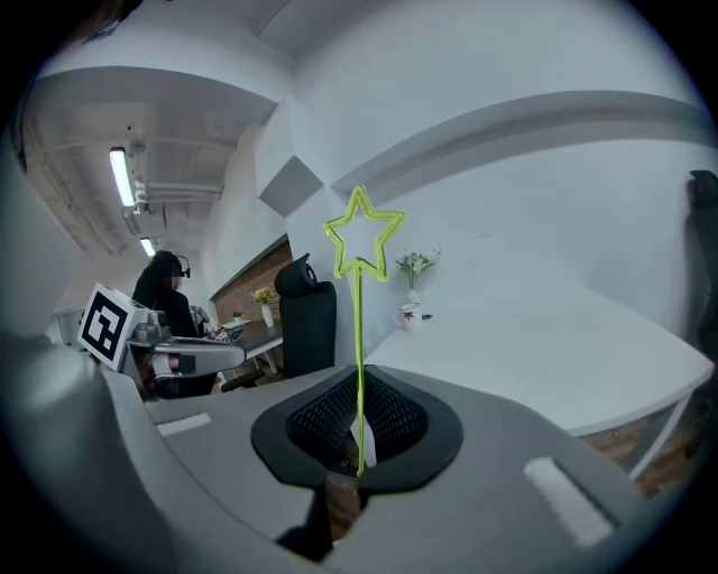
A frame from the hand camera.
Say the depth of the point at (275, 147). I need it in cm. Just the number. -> 72.0
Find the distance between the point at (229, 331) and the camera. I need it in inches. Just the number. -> 40.7
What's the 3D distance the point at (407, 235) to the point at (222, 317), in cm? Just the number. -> 468.5
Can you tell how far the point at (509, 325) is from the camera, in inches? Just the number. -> 16.0
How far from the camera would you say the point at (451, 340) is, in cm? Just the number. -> 45.6
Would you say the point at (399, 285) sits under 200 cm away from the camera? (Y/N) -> Y.
